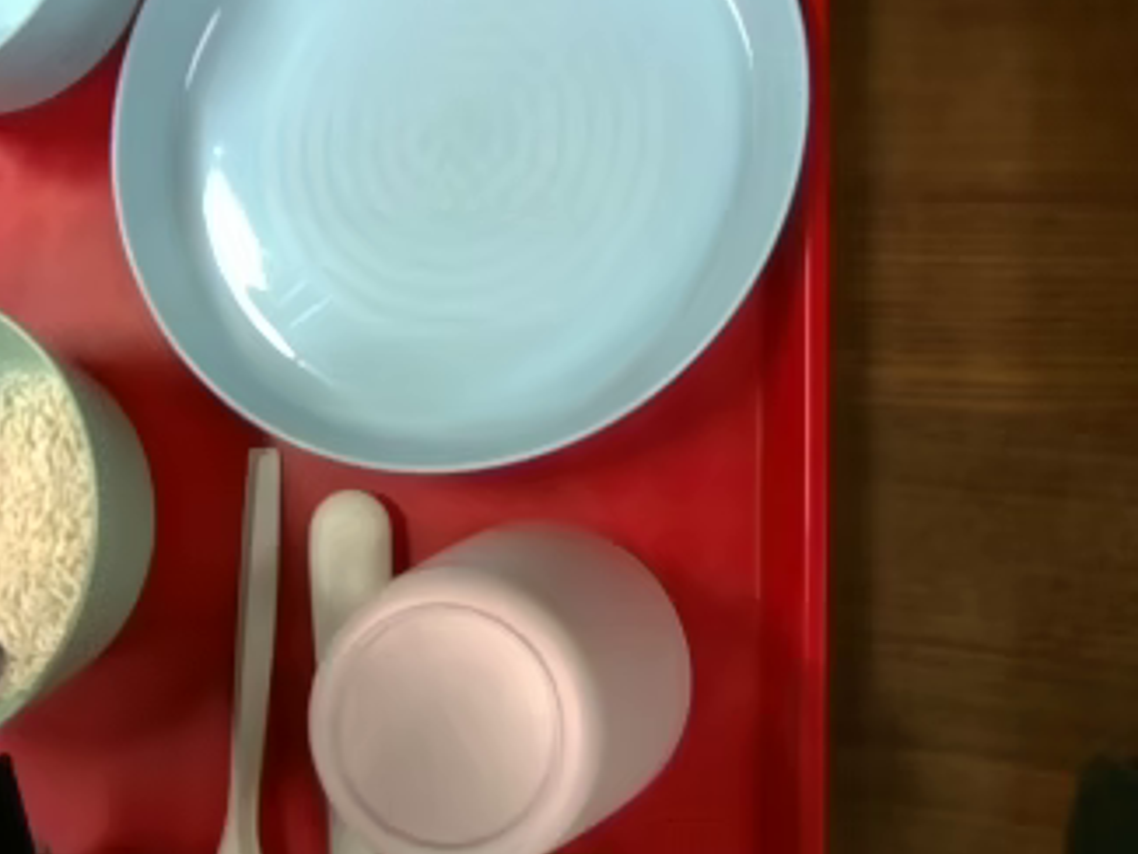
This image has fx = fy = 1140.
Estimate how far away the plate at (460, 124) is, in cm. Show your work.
True span: about 18.5 cm
Opposite edges: (117, 122), (807, 122)
Span in pixels = 807 - 117 = 690 px
Depth = focal length * true span / span in pixels = 1140 * 18.5 / 690 = 30.6 cm
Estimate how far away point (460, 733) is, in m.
0.206
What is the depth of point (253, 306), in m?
0.316
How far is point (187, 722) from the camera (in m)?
0.310
